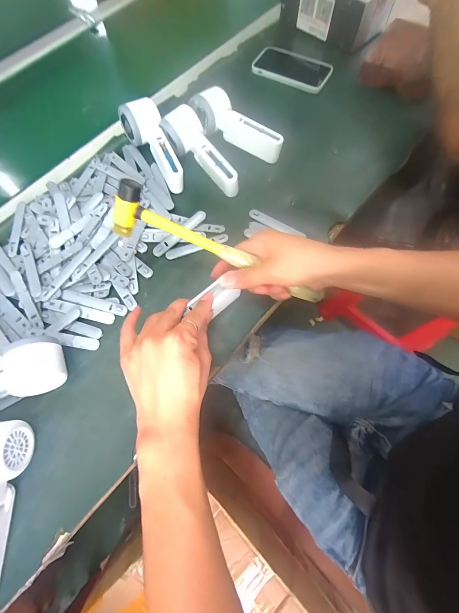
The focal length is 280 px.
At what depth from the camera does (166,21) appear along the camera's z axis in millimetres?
722

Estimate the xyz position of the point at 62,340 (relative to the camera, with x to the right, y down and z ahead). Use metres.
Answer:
(-0.220, 0.045, 0.366)

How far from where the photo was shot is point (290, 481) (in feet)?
1.374

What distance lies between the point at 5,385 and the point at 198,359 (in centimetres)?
23.8

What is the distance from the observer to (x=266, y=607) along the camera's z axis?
44.7 centimetres

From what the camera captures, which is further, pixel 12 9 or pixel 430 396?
pixel 12 9

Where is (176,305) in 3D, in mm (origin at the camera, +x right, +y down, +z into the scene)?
(-61, -1, 323)

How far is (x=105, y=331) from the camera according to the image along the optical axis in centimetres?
37.6

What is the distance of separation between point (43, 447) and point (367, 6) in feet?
2.862

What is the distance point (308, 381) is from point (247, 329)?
0.521 feet

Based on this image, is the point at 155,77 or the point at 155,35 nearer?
the point at 155,35

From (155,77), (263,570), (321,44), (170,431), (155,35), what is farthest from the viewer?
(155,77)

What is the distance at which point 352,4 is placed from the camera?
507 mm

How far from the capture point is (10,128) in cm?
84.6

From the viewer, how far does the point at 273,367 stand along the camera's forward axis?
464mm

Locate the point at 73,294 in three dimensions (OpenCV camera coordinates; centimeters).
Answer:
(-21.7, -1.7, 38.7)

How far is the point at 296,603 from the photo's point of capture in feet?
1.484

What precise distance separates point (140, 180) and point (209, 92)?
0.614 feet

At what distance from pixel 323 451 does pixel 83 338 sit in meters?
0.379

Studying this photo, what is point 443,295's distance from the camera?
0.312 meters

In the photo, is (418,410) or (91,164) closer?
(418,410)

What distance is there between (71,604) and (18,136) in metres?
1.453

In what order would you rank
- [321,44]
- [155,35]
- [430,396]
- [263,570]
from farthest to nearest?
1. [155,35]
2. [321,44]
3. [263,570]
4. [430,396]
